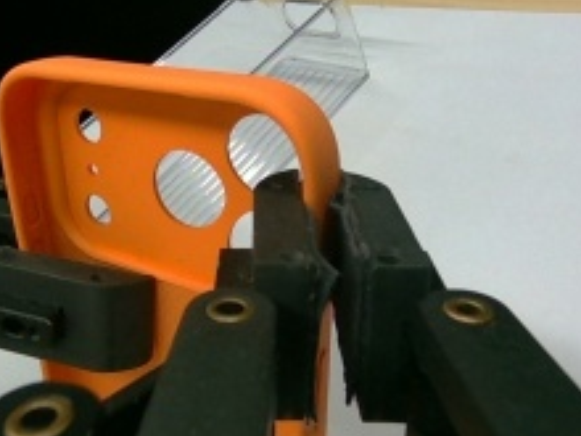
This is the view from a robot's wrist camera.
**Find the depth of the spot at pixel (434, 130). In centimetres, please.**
36.2 cm

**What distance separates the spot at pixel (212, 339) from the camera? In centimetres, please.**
6.2 cm

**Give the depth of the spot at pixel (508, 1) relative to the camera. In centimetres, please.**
46.2 cm

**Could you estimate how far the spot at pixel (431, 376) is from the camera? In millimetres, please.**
66 mm

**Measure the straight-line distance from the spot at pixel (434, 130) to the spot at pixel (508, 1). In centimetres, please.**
17.9 cm

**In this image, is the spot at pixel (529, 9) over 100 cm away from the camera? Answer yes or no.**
no

